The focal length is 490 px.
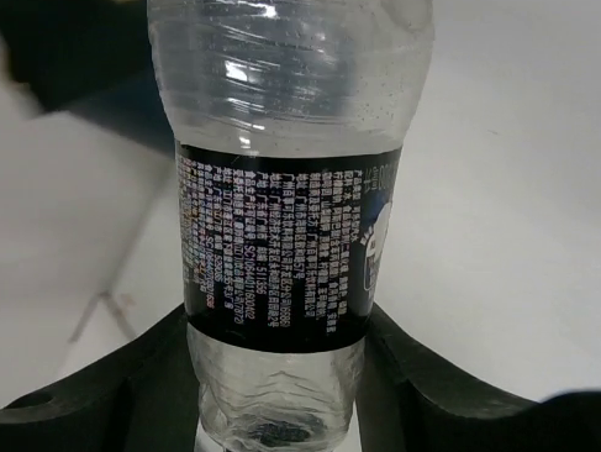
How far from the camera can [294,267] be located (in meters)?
0.102

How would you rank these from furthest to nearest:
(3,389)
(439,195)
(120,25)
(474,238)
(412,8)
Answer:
(3,389) > (439,195) > (474,238) > (120,25) > (412,8)

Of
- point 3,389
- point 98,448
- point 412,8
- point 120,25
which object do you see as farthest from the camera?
point 3,389

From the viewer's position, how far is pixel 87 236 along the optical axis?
2.247 feet

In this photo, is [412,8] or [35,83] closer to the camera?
[412,8]

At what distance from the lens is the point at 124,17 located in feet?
0.522

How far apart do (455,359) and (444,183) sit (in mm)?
142

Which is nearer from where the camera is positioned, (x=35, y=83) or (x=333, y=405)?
(x=333, y=405)

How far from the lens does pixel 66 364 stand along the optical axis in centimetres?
72.7

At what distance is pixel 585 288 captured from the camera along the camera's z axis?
0.322 meters

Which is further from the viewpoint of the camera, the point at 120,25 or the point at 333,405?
the point at 120,25

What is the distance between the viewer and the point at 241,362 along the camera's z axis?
108mm

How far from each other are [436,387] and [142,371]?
0.169ft

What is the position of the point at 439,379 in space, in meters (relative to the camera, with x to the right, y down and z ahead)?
(0.023, 0.026, 0.081)

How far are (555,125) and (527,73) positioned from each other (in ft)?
0.169

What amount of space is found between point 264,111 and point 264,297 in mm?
38

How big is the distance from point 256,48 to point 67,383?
6.9 cm

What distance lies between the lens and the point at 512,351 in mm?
341

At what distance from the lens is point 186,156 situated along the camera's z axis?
4.12 inches

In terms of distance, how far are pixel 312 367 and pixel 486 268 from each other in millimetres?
294

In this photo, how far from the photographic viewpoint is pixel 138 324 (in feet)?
2.085

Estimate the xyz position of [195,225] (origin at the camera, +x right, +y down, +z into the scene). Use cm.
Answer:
(-2.3, 0.0, 10.8)

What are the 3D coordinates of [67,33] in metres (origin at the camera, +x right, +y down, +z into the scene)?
(-0.080, -0.065, 0.167)
